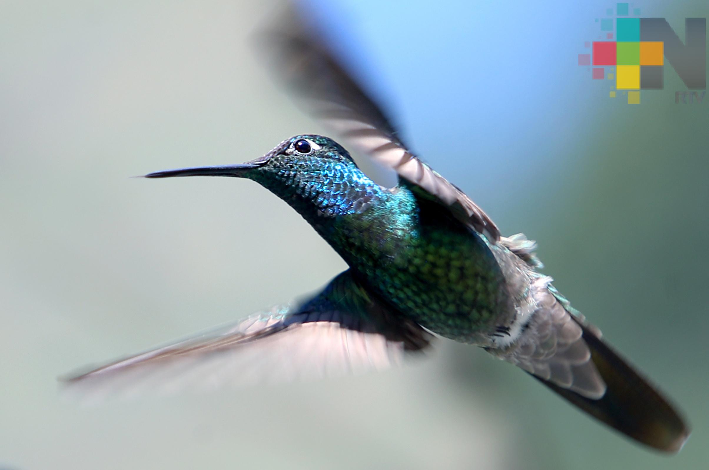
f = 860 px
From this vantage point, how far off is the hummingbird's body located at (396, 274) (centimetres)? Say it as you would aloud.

sixteen centimetres

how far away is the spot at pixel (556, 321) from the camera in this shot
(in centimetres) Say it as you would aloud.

eighteen centimetres

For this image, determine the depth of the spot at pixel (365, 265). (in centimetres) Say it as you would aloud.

sixteen centimetres

